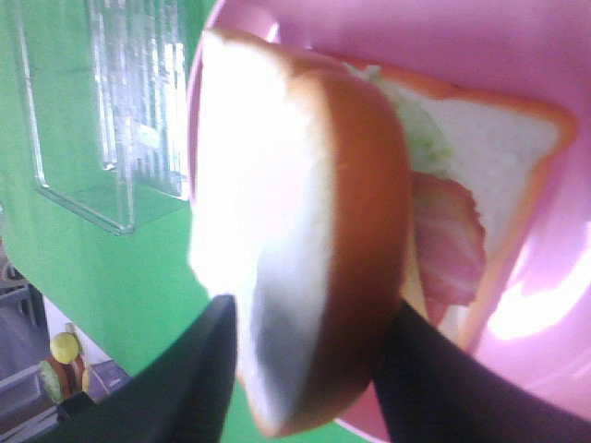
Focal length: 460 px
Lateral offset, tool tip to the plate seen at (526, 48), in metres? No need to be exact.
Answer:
That's 0.07 metres to the right.
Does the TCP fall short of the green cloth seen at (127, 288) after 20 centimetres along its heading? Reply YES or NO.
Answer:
YES.
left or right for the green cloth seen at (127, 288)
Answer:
The answer is left.
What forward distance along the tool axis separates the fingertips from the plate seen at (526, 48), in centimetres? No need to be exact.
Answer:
5 centimetres from the fingertips.
